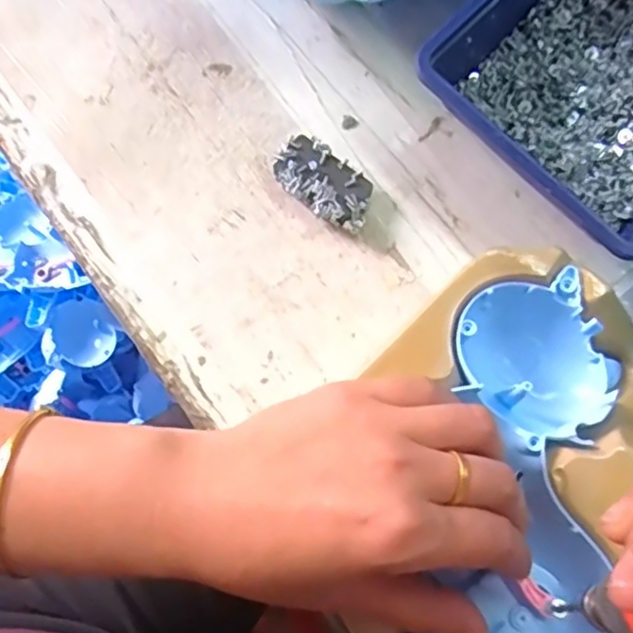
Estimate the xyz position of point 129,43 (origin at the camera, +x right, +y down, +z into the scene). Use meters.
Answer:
(-0.108, -0.158, 0.374)

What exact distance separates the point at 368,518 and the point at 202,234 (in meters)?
0.19

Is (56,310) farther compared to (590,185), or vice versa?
(56,310)

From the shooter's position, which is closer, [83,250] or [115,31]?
[83,250]

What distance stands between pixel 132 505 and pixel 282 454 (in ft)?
0.18

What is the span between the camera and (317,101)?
1.196 ft

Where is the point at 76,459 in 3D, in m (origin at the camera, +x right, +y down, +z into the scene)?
(-0.086, 0.051, 0.231)

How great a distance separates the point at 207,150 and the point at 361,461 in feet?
0.69

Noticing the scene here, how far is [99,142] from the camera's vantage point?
13.94 inches

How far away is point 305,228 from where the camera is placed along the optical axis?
345mm

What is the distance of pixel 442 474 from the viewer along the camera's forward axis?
22.6 cm

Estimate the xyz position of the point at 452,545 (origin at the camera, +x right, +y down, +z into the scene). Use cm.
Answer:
(4.5, 7.6, 21.5)

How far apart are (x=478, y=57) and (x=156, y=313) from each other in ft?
0.71

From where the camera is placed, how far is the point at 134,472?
22.7 centimetres

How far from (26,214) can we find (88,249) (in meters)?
0.39

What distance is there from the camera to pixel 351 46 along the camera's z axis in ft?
1.23

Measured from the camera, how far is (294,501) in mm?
218

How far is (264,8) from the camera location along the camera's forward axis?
0.38m

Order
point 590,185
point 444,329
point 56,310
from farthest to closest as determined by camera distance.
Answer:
point 56,310 > point 590,185 > point 444,329

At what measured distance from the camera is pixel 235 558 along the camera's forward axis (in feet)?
0.71

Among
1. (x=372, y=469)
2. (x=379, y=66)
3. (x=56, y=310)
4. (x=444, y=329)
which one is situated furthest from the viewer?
(x=56, y=310)

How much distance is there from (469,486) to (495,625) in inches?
2.98

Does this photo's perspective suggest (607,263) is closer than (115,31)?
Yes
